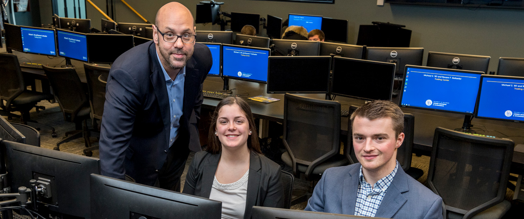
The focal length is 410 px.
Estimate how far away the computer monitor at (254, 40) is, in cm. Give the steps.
Endpoints: (235, 38), (269, 43)
Real size ≈ 38.7 cm
Size in the image = √((269 - 235)² + (43 - 38)²) = 34 px
Depth = focal length × real size / size in the image = 410 × 38.7 / 34 = 466.7 cm
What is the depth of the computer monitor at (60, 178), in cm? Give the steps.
Endpoints: (4, 153), (99, 173)
Real size ≈ 32.5 cm
Size in the image = √((99 - 4)² + (173 - 153)²) = 97 px
Depth = focal length × real size / size in the image = 410 × 32.5 / 97 = 137.4 cm
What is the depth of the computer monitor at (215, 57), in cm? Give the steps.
Endpoints: (211, 42), (211, 76)
Real size ≈ 31.9 cm
Size in the image = 76 - 42 = 34 px
Depth = focal length × real size / size in the image = 410 × 31.9 / 34 = 384.7 cm
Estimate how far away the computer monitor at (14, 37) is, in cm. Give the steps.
Endpoints: (12, 24), (14, 50)
Real size ≈ 33.5 cm
Size in the image = √((14 - 12)² + (50 - 24)²) = 26 px
Depth = focal length × real size / size in the image = 410 × 33.5 / 26 = 528.3 cm
